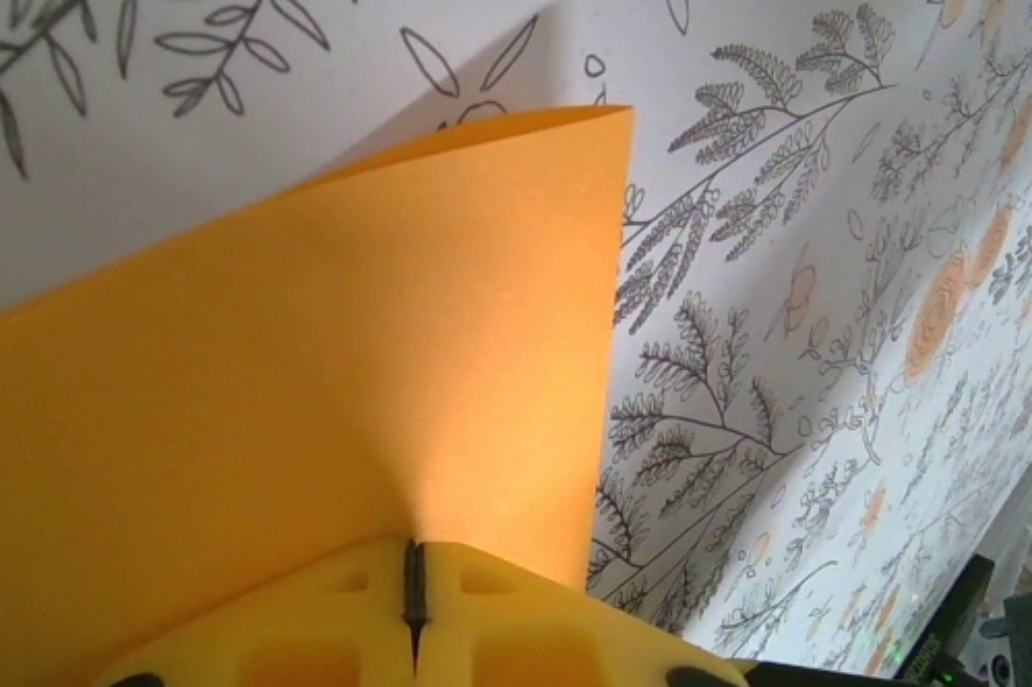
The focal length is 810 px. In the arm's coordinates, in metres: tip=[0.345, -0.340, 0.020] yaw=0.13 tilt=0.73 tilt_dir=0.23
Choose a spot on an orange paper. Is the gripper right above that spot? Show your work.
Orange paper: at (365, 356)
Where the gripper would land: (401, 572)
Offset right in the image ≈ -0.006 m
Offset up in the image ≈ 0.032 m
Image right, in the arm's axes = (cos(yaw), sin(yaw)) = (cos(0.13), sin(0.13)) = (0.992, 0.130)
Image up, in the arm's axes = (-sin(yaw), cos(yaw)) = (-0.130, 0.992)
Move = offset right * image right + offset up * image up = -0.006 * (0.992, 0.130) + 0.032 * (-0.130, 0.992) = (-0.010, 0.031) m
New position = tip + move = (0.345, -0.340) + (-0.010, 0.031) = (0.335, -0.309) m
Length of the move = sqrt((-0.010)^2 + 0.031^2) = 0.033 m
Lined up (within 0.02 m)? 0.033 >= 0.02, so no
